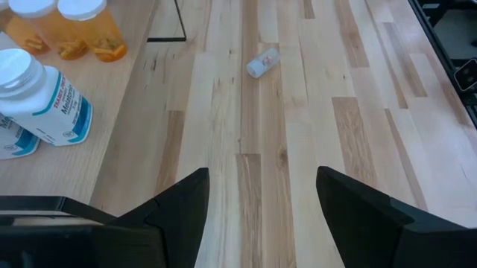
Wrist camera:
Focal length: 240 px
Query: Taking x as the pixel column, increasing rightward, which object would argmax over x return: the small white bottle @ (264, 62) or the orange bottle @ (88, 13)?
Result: the small white bottle
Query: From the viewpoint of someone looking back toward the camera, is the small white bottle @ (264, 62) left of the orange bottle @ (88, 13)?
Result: yes
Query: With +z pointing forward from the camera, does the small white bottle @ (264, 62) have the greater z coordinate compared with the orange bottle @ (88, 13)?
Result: yes
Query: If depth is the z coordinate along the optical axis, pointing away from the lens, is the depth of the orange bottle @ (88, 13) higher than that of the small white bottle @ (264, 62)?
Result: no
